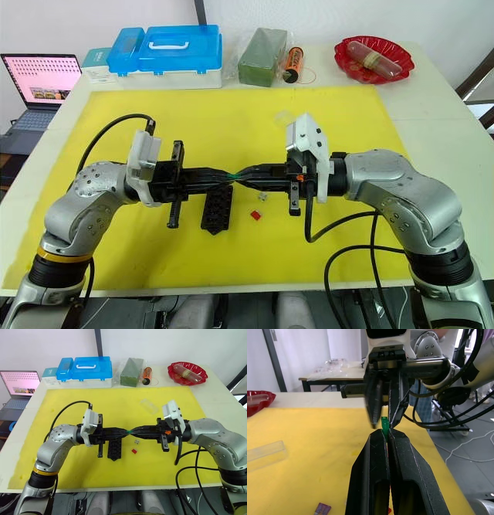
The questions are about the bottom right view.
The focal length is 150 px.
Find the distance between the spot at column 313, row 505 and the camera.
around 20.5cm
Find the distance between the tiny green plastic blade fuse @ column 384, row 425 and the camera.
around 10.0cm
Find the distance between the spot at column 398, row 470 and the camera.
around 6.2cm
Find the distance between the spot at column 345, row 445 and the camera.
around 32.7cm
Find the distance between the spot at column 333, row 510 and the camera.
around 19.8cm
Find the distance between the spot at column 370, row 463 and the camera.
around 6.5cm
